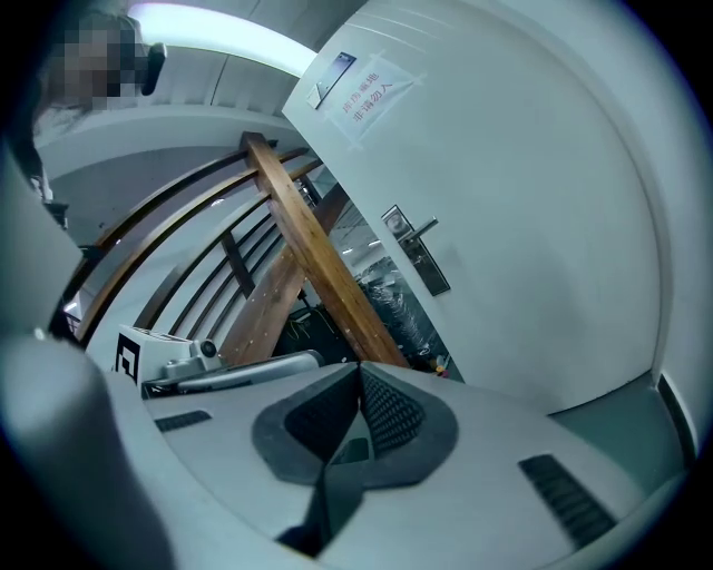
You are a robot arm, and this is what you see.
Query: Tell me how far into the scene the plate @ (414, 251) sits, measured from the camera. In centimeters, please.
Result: 55 centimeters
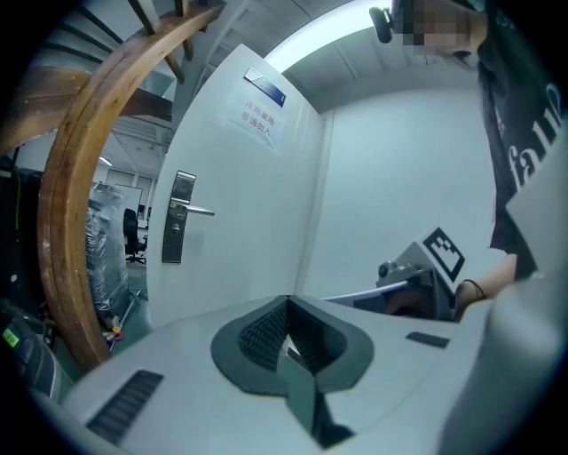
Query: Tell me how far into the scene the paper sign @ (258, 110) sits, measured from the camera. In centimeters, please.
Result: 55 centimeters
